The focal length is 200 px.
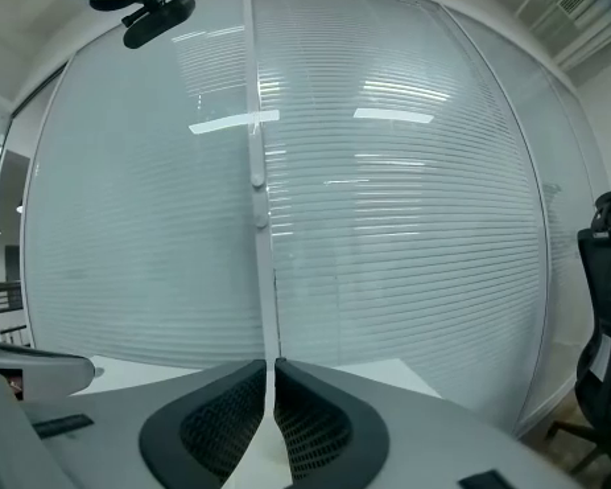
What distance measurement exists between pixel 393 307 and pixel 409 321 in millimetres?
64

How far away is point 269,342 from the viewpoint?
41.0 centimetres

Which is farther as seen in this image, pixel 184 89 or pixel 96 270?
pixel 184 89

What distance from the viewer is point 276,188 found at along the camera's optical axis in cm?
46.4

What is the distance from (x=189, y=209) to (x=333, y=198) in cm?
35.7

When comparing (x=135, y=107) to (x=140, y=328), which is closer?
(x=140, y=328)

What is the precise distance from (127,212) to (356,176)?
629 mm

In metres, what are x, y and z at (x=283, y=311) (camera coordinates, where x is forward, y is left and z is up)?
(0.445, 0.050, -0.155)

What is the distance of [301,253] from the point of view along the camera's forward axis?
45.9 centimetres

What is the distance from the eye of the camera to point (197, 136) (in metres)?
0.457

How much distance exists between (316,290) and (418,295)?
270 millimetres

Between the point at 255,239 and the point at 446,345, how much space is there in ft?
1.953

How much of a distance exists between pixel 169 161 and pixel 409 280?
2.305 ft

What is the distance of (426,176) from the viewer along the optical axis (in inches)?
19.91

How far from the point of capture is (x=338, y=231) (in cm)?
47.1

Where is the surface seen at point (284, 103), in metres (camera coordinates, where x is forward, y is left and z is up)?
(0.485, 0.047, 0.385)

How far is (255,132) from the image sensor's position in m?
0.465

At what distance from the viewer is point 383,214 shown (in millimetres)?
484

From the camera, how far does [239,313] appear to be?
0.438 metres

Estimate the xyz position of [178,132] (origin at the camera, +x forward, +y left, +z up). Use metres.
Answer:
(0.453, 0.344, 0.323)
